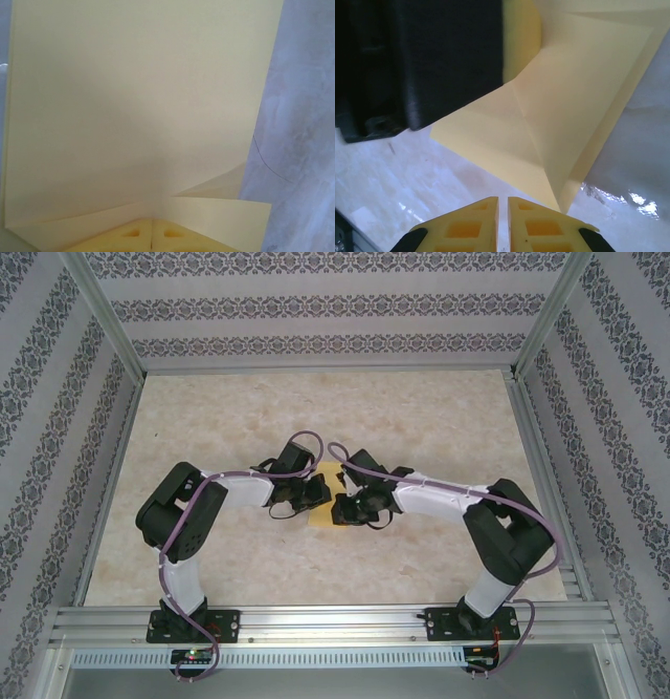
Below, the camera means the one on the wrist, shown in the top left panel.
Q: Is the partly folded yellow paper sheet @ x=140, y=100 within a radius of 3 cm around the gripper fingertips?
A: Nope
